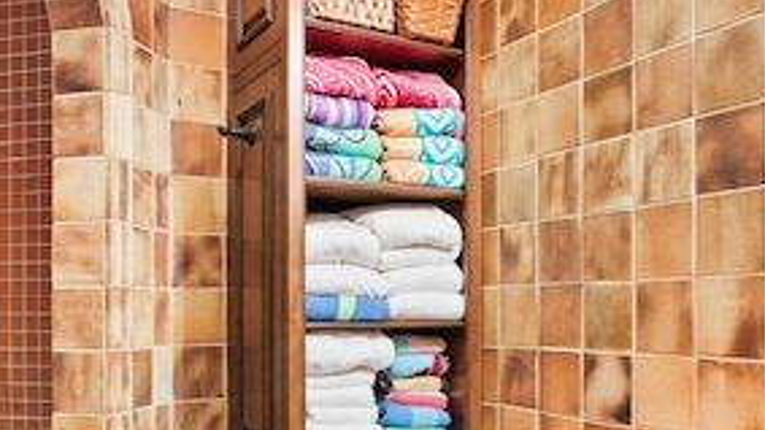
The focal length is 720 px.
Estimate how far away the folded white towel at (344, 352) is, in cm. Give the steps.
Edges: (304, 355), (395, 352)
True size ≈ 23.4 cm
Size in the image = sqrt((395 - 304)^2 + (355 - 352)^2) = 91 px
Distance = focal length * true size / size in the image = 720 * 23.4 / 91 = 185.1 cm
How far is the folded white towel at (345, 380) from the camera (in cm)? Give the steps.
Edges: (304, 381), (376, 379)
True size ≈ 18.6 cm
Size in the image = sqrt((376 - 304)^2 + (381 - 379)^2) = 72 px
Distance = focal length * true size / size in the image = 720 * 18.6 / 72 = 186.0 cm
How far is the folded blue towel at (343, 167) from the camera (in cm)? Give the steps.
Edges: (304, 164), (382, 172)
True size ≈ 20.1 cm
Size in the image = sqrt((382 - 304)^2 + (172 - 164)^2) = 78 px
Distance = focal length * true size / size in the image = 720 * 20.1 / 78 = 185.5 cm
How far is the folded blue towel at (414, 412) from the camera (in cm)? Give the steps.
Edges: (378, 413), (450, 417)
True size ≈ 19.8 cm
Size in the image = sqrt((450 - 378)^2 + (417 - 413)^2) = 72 px
Distance = focal length * true size / size in the image = 720 * 19.8 / 72 = 198.0 cm
